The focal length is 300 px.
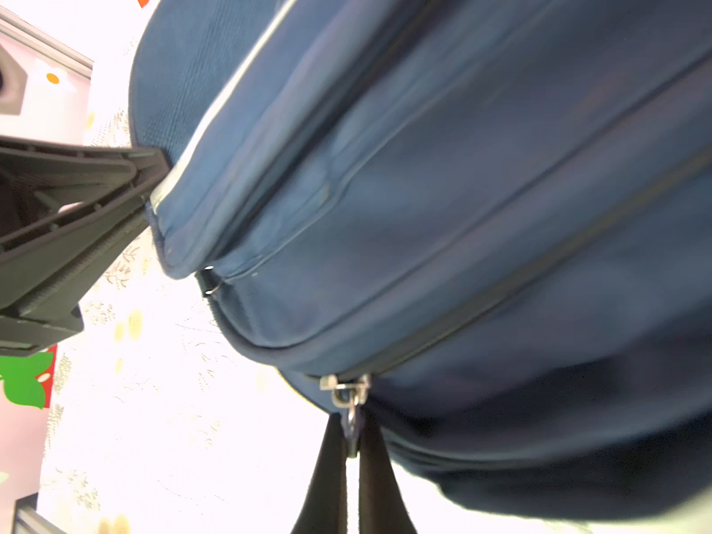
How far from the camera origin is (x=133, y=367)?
0.350 m

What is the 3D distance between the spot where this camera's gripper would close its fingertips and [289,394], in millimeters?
145

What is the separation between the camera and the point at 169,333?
1.048ft

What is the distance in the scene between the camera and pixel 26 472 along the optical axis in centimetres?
48.0

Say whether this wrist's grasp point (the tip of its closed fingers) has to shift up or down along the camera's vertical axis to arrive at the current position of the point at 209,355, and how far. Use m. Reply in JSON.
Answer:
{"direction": "down", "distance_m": 0.028}

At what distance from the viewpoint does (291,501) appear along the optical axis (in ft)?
0.703

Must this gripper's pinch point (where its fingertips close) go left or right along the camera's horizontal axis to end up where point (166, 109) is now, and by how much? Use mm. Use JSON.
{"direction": "left", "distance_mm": 85}

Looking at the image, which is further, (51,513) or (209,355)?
(51,513)

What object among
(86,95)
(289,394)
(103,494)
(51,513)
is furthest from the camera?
(86,95)

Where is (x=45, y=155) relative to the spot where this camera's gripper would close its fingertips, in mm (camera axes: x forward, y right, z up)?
(29, -129, 92)

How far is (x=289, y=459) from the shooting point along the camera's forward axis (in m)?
0.219

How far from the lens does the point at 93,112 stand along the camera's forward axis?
538 mm

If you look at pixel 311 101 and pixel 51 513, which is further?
pixel 51 513

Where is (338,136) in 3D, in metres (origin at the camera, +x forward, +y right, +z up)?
(0.065, -0.004, 0.027)

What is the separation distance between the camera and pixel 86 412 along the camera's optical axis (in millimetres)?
397

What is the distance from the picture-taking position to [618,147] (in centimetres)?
5.2

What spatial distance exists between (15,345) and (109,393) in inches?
11.75

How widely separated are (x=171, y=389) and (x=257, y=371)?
5.01 inches

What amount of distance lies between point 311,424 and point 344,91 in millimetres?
207

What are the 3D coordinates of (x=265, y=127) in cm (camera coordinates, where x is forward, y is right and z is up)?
(7.2, -2.2, 3.2)

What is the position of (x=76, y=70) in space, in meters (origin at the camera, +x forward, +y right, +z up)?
(0.584, -0.555, 0.366)

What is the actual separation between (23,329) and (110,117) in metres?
0.517

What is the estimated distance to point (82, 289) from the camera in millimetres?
140

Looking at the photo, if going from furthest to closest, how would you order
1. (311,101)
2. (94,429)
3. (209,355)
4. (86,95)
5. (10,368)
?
(86,95) > (10,368) > (94,429) > (209,355) > (311,101)

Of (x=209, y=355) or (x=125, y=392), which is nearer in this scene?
(x=209, y=355)

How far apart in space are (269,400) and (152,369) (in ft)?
0.590

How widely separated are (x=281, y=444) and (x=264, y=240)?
19.2cm
